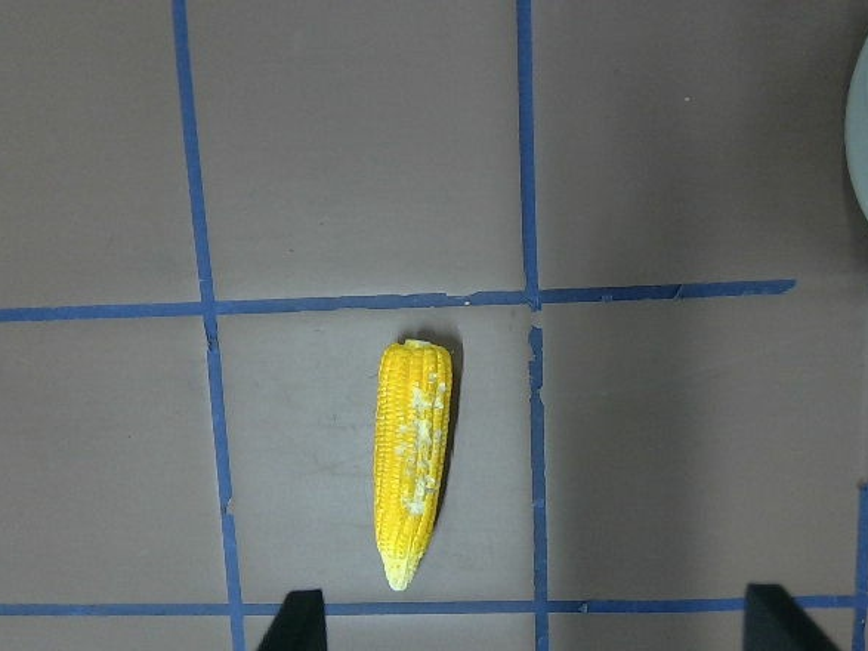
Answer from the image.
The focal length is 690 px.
> Relative to my fingertips, how far to the side is the corn near (414, 391)? [cm]
left by 5.5 cm
> Robot self-check: advance 13 cm in gripper direction; still short of the corn near (414, 391)? Return a boolean.
true
